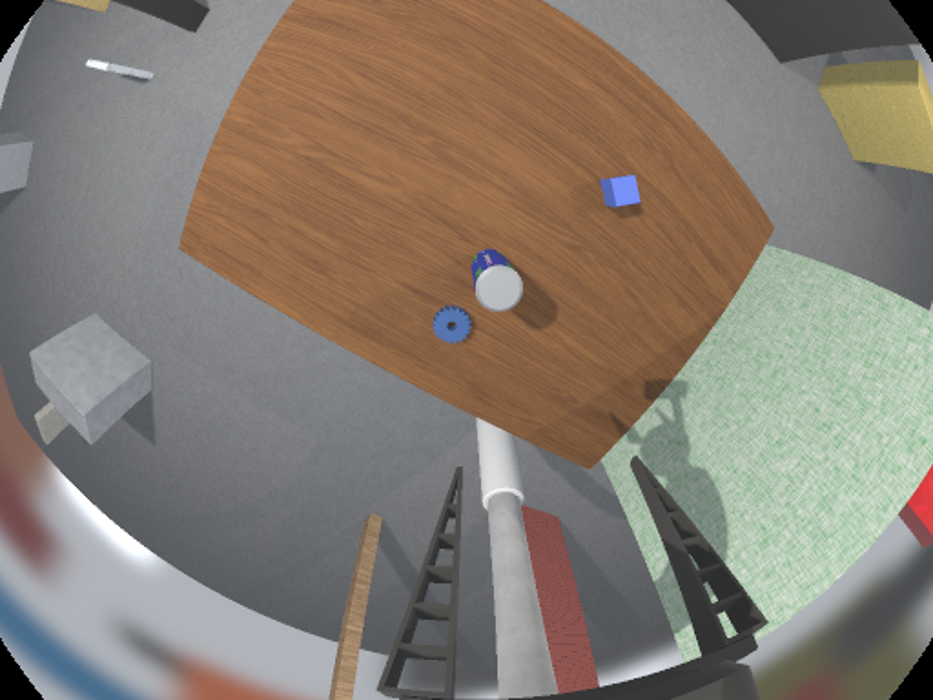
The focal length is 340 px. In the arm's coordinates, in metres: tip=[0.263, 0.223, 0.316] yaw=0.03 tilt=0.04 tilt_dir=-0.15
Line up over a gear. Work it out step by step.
Gear: pixel (452, 330)
Where the gripper would land: (493, 292)
Error right in the image ≈ -0.050 m
Error up in the image ≈ -0.089 m
Image right, in the arm's axes = (cos(yaw), sin(yaw)) = (cos(0.03), sin(0.03)) = (1.000, 0.030)
Image up, in the arm's axes = (-sin(yaw), cos(yaw)) = (-0.030, 1.000)
Move = error right × image right + error up × image up = -0.050 × (1.000, 0.030) + (-0.089) × (-0.030, 1.000) = (-0.047, -0.090) m
Target = tip + move = (0.263, 0.223) + (-0.047, -0.090) = (0.216, 0.133) m
Length of the move = √((-0.047)² + (-0.090)²) = 0.102 m
Lined up before moving (within 0.02 m)? 0.102 ≥ 0.02, so no
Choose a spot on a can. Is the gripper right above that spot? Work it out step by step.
Can: pixel (496, 281)
Where the gripper would land: (493, 292)
Error right in the image ≈ 0.003 m
Error up in the image ≈ 0.013 m
Image right, in the arm's axes = (cos(yaw), sin(yaw)) = (cos(0.03), sin(0.03)) = (1.000, 0.030)
Image up, in the arm's axes = (-sin(yaw), cos(yaw)) = (-0.030, 1.000)
Move = error right × image right + error up × image up = 0.003 × (1.000, 0.030) + 0.013 × (-0.030, 1.000) = (0.003, 0.013) m
Target = tip + move = (0.263, 0.223) + (0.003, 0.013) = (0.266, 0.236) m
Length of the move = √(0.003² + 0.013²) = 0.013 m
Lined up (within 0.02 m)? 0.013 < 0.02, so yes
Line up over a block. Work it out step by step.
Block: pixel (620, 190)
Where the gripper would land: (493, 292)
Error right in the image ≈ 0.188 m
Error up in the image ≈ 0.122 m
Image right, in the arm's axes = (cos(yaw), sin(yaw)) = (cos(0.03), sin(0.03)) = (1.000, 0.030)
Image up, in the arm's axes = (-sin(yaw), cos(yaw)) = (-0.030, 1.000)
Move = error right × image right + error up × image up = 0.188 × (1.000, 0.030) + 0.122 × (-0.030, 1.000) = (0.184, 0.128) m
Target = tip + move = (0.263, 0.223) + (0.184, 0.128) = (0.447, 0.351) m
Length of the move = √(0.184² + 0.128²) = 0.224 m
Lined up before moving (within 0.02 m)? 0.224 ≥ 0.02, so no
